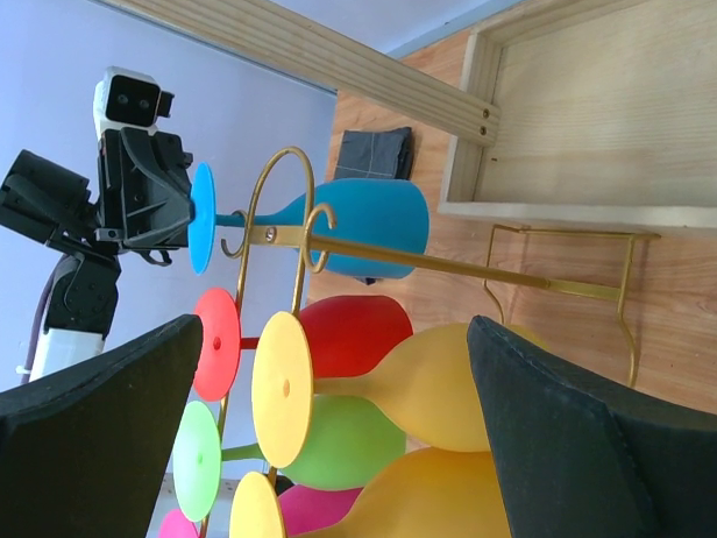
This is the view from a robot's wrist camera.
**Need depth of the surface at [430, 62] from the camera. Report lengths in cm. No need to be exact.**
Close to 69 centimeters.

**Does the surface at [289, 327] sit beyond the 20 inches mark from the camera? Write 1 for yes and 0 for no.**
0

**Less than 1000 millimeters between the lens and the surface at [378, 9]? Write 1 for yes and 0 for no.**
1

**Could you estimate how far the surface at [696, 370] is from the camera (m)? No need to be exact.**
It's roughly 0.36 meters from the lens.

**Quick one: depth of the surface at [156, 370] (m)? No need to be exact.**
It's roughly 0.12 meters from the lens.

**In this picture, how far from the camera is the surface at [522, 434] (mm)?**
It's roughly 106 millimeters from the lens.

